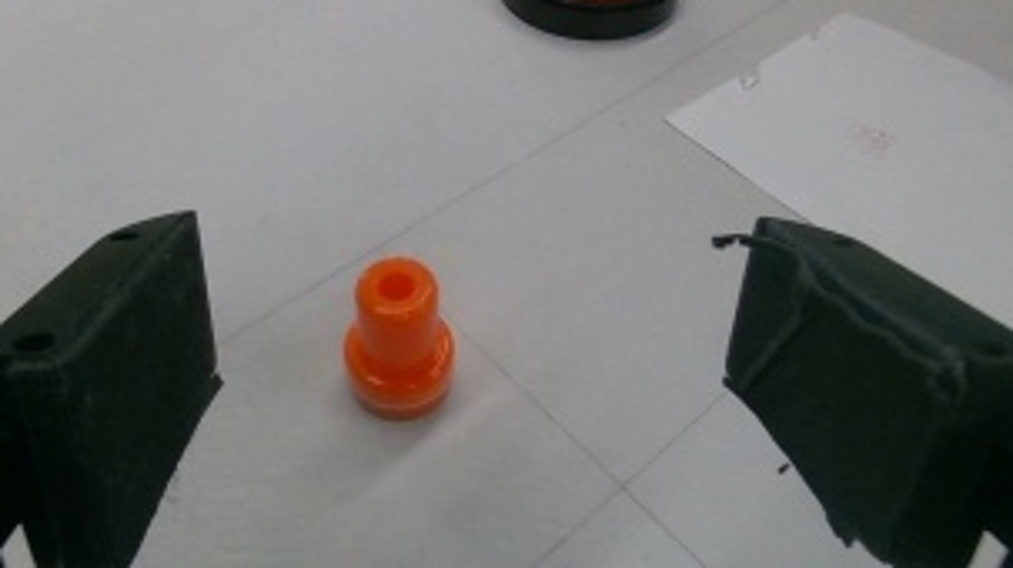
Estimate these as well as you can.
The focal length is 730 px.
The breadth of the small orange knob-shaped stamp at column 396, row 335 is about 25 millimetres.
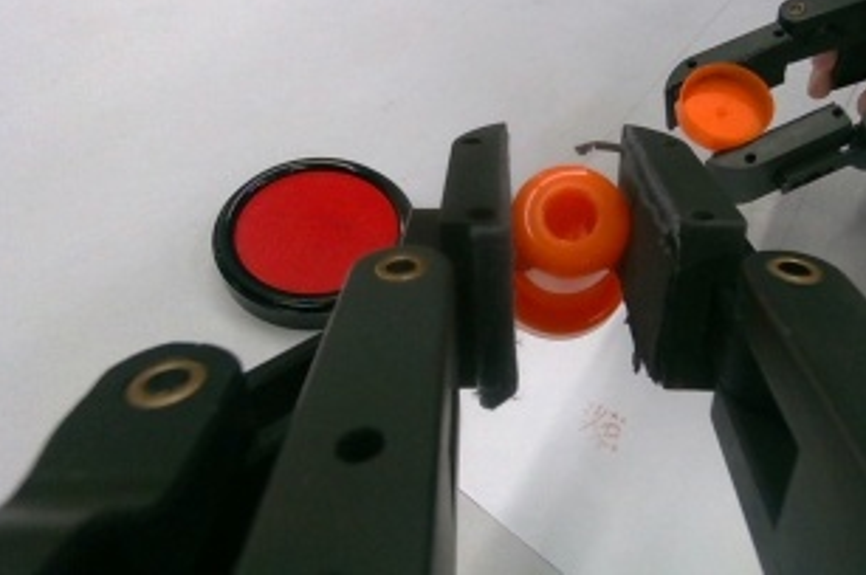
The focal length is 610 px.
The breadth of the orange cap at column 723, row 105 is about 27 millimetres.
